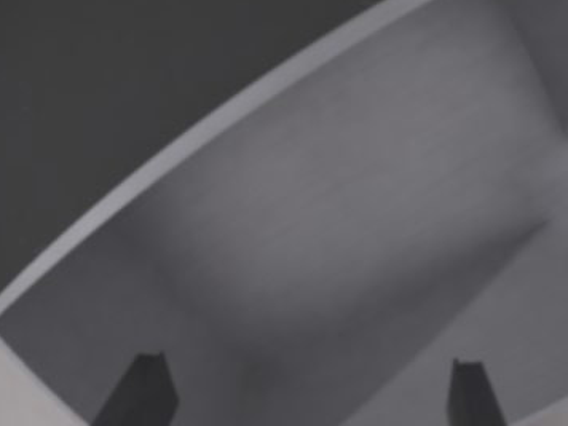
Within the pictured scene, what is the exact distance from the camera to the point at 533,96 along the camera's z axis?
0.145 metres

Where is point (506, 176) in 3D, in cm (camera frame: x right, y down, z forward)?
(8.4, -1.4, 15.9)

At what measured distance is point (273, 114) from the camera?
0.532ft

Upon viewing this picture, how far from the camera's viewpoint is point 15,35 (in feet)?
0.542

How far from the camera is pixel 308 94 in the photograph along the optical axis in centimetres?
15.8

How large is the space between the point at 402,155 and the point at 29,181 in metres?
0.165

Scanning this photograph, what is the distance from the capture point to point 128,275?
0.587 feet

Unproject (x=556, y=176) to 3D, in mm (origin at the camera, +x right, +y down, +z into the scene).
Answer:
(105, -14, 156)

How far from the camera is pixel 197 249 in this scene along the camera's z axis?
0.189 m

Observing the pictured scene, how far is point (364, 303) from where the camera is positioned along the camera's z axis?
190mm

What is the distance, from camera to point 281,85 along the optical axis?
76 mm

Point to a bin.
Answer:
(394, 232)
